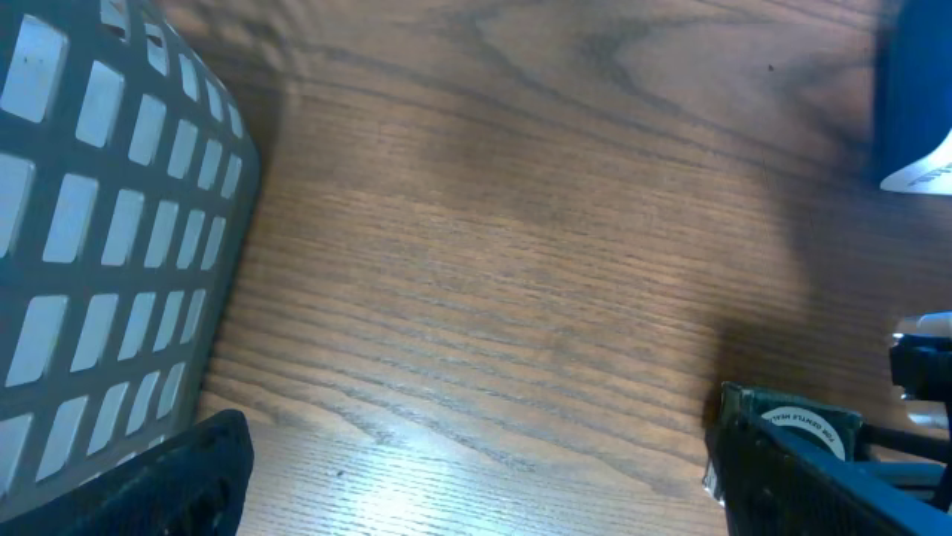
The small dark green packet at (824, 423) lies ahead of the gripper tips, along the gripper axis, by eleven centimetres.
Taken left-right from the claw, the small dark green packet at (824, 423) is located eighteen centimetres to the right.
